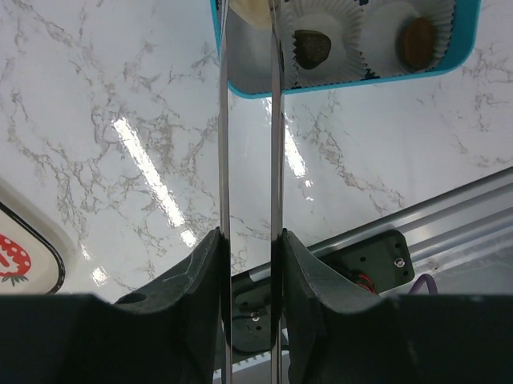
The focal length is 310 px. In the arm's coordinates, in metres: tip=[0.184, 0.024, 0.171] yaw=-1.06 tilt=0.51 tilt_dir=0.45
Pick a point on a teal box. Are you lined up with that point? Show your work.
Teal box: at (353, 84)
Going straight down, the gripper lands at: (245, 156)
Error right in the picture: about 0.080 m
Error up in the picture: about 0.067 m
Picture right, in the arm's axes = (cos(yaw), sin(yaw)) = (cos(-1.06), sin(-1.06)) = (0.489, -0.872)
Picture up, in the arm's axes = (-sin(yaw), cos(yaw)) = (0.872, 0.489)
Move = error right * picture right + error up * picture up = 0.080 * (0.489, -0.872) + 0.067 * (0.872, 0.489) = (0.098, -0.037) m
New position = tip + move = (0.184, 0.024) + (0.098, -0.037) = (0.282, -0.013) m
Distance to move = sqrt(0.098^2 + (-0.037)^2) = 0.105 m
Lined up (within 0.02 m)? 0.105 >= 0.02, so no
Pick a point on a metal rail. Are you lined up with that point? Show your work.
Metal rail: at (449, 216)
Going straight down, the gripper lands at: (245, 156)
Error right in the picture: about 0.221 m
Error up in the picture: about -0.071 m
Picture right, in the arm's axes = (cos(yaw), sin(yaw)) = (cos(-1.06), sin(-1.06)) = (0.489, -0.872)
Picture up, in the arm's axes = (-sin(yaw), cos(yaw)) = (0.872, 0.489)
Move = error right * picture right + error up * picture up = 0.221 * (0.489, -0.872) + (-0.071) * (0.872, 0.489) = (0.046, -0.227) m
New position = tip + move = (0.184, 0.024) + (0.046, -0.227) = (0.230, -0.203) m
Distance to move = sqrt(0.046^2 + (-0.227)^2) = 0.232 m
Lined up (within 0.02 m)? 0.232 >= 0.02, so no
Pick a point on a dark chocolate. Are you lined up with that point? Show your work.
Dark chocolate: at (310, 46)
Going straight down, the gripper lands at: (245, 156)
Error right in the picture: about 0.054 m
Error up in the picture: about 0.095 m
Picture right, in the arm's axes = (cos(yaw), sin(yaw)) = (cos(-1.06), sin(-1.06)) = (0.489, -0.872)
Picture up, in the arm's axes = (-sin(yaw), cos(yaw)) = (0.872, 0.489)
Move = error right * picture right + error up * picture up = 0.054 * (0.489, -0.872) + 0.095 * (0.872, 0.489) = (0.109, -0.001) m
New position = tip + move = (0.184, 0.024) + (0.109, -0.001) = (0.293, 0.023) m
Distance to move = sqrt(0.109^2 + (-0.001)^2) = 0.109 m
Lined up (within 0.02 m)? 0.109 >= 0.02, so no
